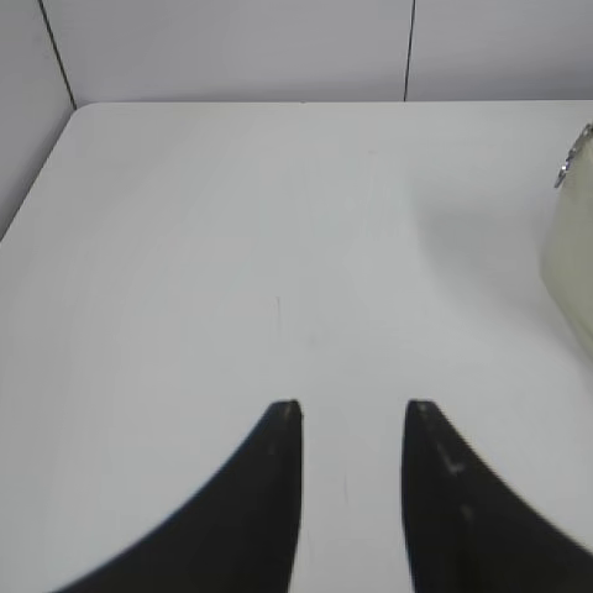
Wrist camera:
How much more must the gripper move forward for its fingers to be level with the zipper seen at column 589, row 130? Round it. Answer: About 0.32m.
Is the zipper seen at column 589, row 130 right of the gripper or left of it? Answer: Right.
